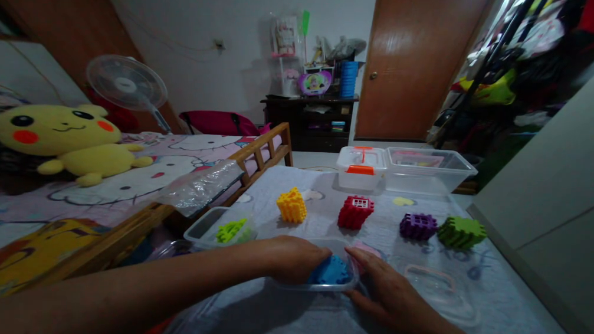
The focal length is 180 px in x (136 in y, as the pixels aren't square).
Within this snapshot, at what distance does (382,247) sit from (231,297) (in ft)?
0.992

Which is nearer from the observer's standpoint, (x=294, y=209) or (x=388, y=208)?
(x=294, y=209)

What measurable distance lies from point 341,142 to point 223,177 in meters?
1.580

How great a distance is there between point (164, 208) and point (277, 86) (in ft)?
6.557

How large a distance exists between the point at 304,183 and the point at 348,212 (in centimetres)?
25.6

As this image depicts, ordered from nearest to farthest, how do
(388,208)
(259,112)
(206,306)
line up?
(206,306), (388,208), (259,112)

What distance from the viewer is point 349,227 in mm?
402

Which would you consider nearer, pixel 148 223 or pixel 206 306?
pixel 206 306

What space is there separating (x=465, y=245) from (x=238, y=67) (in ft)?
8.240

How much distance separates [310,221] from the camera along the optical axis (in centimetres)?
43.9

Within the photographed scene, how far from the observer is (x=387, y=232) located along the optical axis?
0.392m

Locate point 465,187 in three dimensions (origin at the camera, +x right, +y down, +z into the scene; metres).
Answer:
(1.323, 0.213, 1.374)

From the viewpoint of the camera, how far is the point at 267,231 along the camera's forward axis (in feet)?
1.363

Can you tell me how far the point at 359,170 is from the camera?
1.613 ft

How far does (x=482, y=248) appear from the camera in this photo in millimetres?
342

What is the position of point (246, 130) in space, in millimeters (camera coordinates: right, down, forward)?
(-366, -345, 1387)

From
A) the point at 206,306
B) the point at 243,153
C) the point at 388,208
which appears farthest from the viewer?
the point at 243,153

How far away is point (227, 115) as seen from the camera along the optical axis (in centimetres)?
128.2

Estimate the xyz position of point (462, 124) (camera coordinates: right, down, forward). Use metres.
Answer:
(1.737, -0.588, 1.917)

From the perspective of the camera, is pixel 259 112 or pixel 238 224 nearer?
pixel 238 224

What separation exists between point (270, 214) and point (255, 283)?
205 mm

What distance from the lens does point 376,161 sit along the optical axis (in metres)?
0.543

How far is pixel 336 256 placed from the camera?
305mm
